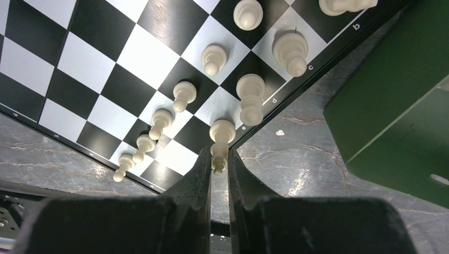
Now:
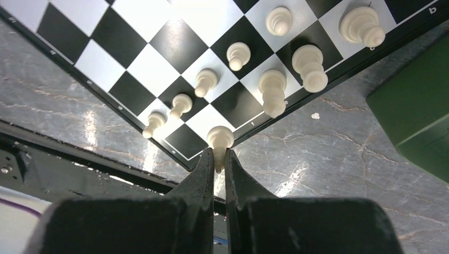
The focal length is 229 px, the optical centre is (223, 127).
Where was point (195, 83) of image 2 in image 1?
[152, 124]
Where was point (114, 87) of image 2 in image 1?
[80, 137]
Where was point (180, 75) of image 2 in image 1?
[138, 118]
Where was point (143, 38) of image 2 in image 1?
[94, 91]
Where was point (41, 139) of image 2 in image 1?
[30, 188]
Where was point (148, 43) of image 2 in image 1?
[100, 94]
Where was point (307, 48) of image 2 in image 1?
[247, 78]
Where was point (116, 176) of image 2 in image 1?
hidden
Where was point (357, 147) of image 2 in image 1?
[329, 155]
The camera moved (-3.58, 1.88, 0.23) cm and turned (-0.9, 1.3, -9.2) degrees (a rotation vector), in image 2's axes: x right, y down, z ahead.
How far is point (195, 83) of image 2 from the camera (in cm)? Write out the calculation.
In image 1: (152, 124)
Lens distortion: small
With the camera's turn undone = (152, 124) rotated by (0.9, -1.3, 9.2) degrees = (148, 109)
Disparity in x = 148 − 195 = -47 px
Pixels from centre = 148 − 223 = -75 px
Depth = (focal length × move right − pixels from centre × move ahead) / disparity = (229 × (-3.58) − (-75) × 0.23) / (-47) = (-819.82 − (-17.25)) / (-47) = -802.57 / (-47) = 17.1 cm
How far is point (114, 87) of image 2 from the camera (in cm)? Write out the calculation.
In image 1: (80, 137)
Lens distortion: small
With the camera's turn undone = (80, 137) rotated by (0.9, -1.3, 9.2) degrees = (73, 110)
Disparity in x = 73 − 114 = -41 px
Pixels from centre = 73 − 223 = -150 px
Depth = (focal length × move right − pixels from centre × move ahead) / disparity = (229 × (-3.58) − (-150) × 0.23) / (-41) = (-819.82 − (-34.5)) / (-41) = -785.32 / (-41) = 19.2 cm
